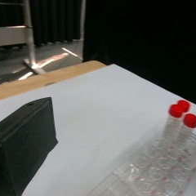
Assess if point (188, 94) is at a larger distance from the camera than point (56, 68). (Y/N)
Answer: N
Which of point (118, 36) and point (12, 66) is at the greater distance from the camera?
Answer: point (12, 66)
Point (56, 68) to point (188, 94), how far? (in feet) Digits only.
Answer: 4.4
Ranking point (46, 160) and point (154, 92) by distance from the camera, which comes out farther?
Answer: point (154, 92)
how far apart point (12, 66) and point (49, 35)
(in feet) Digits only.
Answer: 2.4
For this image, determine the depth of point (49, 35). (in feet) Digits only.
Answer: 7.8
